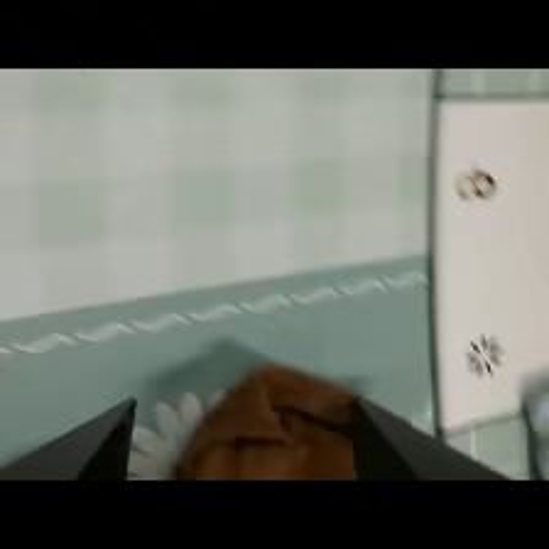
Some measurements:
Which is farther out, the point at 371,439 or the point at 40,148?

the point at 40,148

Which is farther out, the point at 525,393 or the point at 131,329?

the point at 525,393

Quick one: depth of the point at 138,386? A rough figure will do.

around 38cm

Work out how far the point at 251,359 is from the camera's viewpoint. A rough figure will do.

around 40cm

